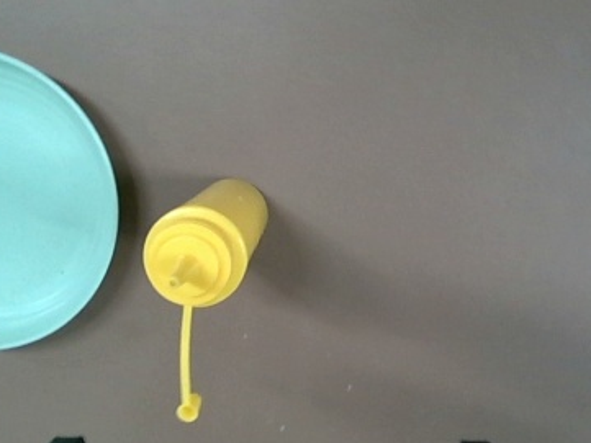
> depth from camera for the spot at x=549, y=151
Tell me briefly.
40.3cm, roughly.
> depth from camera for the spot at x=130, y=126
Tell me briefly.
42.4cm, roughly.
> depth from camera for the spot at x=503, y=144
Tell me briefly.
40.5cm, roughly.
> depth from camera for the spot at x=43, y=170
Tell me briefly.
42.7cm, roughly.
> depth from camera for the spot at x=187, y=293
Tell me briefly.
28.3cm, roughly.
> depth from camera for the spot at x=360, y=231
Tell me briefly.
42.2cm, roughly.
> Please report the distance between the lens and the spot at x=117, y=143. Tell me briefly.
42.6cm, roughly.
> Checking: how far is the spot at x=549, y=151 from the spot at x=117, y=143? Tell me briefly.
I'd say 28.4cm.
